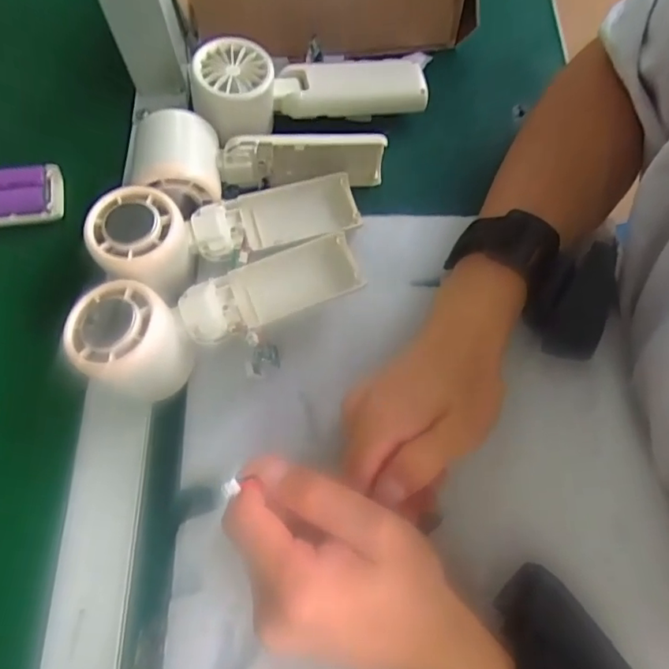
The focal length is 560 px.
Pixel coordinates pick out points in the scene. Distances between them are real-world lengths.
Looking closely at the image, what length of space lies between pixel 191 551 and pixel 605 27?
0.38 m

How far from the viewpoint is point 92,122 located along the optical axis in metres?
0.45

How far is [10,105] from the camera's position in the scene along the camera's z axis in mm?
494

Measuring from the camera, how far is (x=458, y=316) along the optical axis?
0.30 m

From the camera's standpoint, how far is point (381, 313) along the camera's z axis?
0.33 metres

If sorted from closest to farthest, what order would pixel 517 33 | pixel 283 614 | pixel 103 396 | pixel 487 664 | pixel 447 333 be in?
pixel 283 614
pixel 487 664
pixel 447 333
pixel 103 396
pixel 517 33

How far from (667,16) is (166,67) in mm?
322

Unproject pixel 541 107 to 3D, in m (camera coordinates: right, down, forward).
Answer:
(0.141, -0.154, 0.377)

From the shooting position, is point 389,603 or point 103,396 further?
point 103,396

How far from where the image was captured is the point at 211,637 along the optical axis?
0.923 ft

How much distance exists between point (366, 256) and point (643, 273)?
0.16 m

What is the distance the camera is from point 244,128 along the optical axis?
0.39 m

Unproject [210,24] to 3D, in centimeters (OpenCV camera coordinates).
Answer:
(-9.0, -22.5, 40.4)

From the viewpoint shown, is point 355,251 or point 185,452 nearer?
point 185,452

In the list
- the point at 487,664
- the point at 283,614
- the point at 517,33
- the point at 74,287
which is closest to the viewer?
the point at 283,614

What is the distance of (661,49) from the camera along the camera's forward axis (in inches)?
11.82

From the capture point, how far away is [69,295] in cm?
41.5

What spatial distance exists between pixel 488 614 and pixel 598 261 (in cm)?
20.8

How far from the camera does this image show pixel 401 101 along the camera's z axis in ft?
1.30

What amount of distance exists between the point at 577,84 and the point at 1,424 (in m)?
0.48

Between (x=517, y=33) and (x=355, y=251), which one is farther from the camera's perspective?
(x=517, y=33)

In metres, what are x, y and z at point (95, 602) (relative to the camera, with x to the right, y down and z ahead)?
(-0.128, 0.144, 0.298)

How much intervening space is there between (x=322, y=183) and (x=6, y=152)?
1.108 ft
